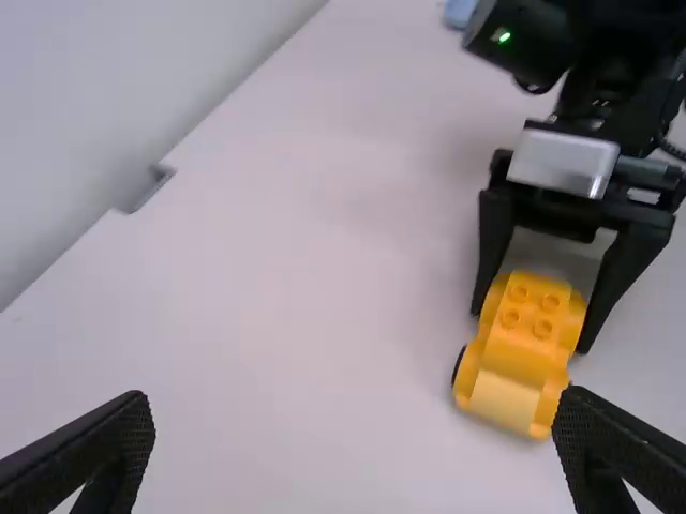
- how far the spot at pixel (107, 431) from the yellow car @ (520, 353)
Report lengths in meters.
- Approximately 0.194 m.
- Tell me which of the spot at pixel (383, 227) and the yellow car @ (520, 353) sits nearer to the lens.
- The yellow car @ (520, 353).
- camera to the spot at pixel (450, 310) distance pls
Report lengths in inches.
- Approximately 11.4 in.
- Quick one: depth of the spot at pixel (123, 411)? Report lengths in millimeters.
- Approximately 84 mm.
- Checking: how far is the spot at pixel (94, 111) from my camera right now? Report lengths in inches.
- Approximately 15.2 in.
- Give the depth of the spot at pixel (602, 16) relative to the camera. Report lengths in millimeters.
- Approximately 229 mm.
